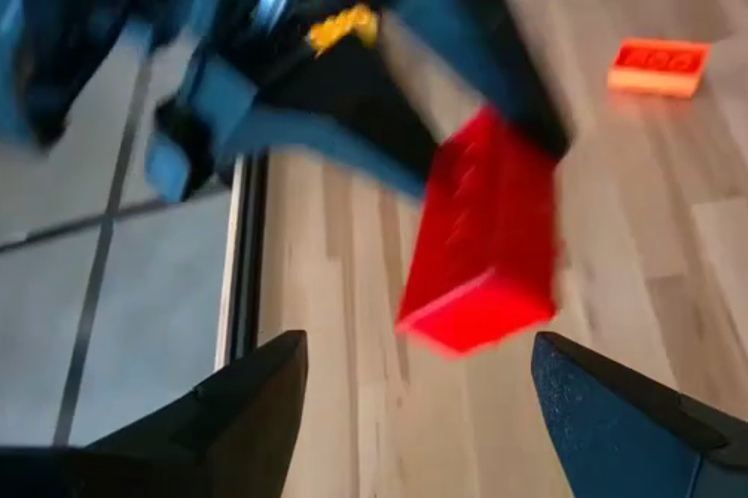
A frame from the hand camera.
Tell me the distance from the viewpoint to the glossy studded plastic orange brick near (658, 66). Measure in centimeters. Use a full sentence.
From where the picture was taken, the glossy studded plastic orange brick near (658, 66) is about 37.9 centimeters away.

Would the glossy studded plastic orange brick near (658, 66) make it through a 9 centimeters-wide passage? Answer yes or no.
Yes

